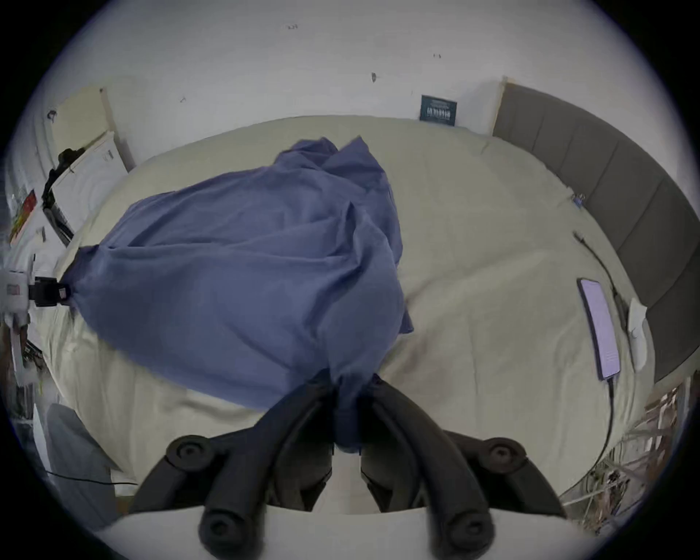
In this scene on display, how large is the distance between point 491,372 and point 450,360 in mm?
43

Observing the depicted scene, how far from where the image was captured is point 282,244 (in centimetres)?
20.4

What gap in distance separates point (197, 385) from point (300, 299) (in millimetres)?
123

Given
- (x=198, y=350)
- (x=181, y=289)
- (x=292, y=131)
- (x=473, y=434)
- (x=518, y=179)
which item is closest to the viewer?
(x=473, y=434)

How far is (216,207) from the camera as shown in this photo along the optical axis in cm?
25.9

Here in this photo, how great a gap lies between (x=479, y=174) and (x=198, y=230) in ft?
1.65

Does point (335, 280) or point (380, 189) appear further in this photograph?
point (380, 189)

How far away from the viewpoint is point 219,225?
0.779 ft

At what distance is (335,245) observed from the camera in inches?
8.12

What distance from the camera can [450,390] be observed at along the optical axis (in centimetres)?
13.7

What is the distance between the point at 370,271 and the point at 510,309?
0.15 m

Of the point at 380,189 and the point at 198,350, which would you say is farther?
the point at 380,189

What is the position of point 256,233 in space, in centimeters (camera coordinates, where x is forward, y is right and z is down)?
(22.3, -11.0, -5.4)

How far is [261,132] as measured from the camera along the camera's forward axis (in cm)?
55.7

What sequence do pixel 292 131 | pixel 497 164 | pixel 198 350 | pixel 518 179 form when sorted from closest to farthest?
pixel 198 350 → pixel 518 179 → pixel 497 164 → pixel 292 131

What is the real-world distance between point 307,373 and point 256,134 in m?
0.74

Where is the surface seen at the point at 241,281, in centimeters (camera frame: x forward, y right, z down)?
(17.8, -10.2, 0.1)

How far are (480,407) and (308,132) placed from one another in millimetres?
684

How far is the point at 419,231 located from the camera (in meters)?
0.23

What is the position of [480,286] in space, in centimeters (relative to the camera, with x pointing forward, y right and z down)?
(18.8, 13.6, 0.6)

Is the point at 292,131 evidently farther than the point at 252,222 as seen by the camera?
Yes

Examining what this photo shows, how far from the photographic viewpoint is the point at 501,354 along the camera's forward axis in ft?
0.49

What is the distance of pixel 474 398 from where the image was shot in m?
0.13
